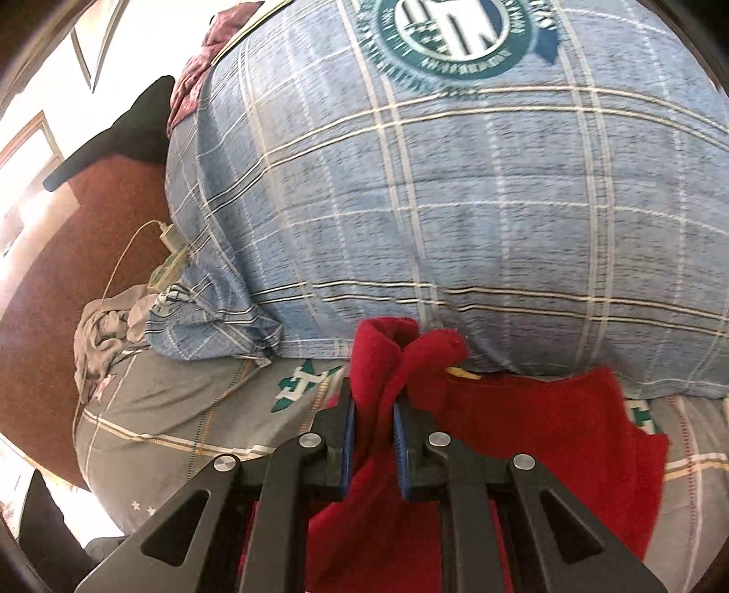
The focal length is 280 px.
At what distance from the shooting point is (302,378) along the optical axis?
14.14 inches

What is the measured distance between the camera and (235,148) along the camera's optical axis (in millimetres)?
266

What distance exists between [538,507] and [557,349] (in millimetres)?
188

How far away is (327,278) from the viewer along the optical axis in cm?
28.1

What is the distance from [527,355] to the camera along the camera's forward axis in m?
0.22

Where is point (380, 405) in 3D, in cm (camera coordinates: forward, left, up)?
(10.2, -0.4, -3.5)

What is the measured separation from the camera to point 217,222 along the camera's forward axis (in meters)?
0.32

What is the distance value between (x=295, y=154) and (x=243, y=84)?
0.13 meters

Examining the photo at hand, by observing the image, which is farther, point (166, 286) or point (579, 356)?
point (166, 286)

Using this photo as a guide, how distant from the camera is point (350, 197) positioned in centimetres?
22.5

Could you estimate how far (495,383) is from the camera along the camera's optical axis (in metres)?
0.24

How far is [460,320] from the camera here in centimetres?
22.8

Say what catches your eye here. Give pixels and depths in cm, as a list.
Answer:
- big blue checked pillow [456,205]: 18.6 cm

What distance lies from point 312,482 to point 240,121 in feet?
1.12

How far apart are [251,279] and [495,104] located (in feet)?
1.12

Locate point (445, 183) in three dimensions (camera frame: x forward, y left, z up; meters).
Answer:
(0.181, -0.054, 0.091)

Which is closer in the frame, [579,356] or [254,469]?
[254,469]

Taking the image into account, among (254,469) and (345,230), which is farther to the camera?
(345,230)
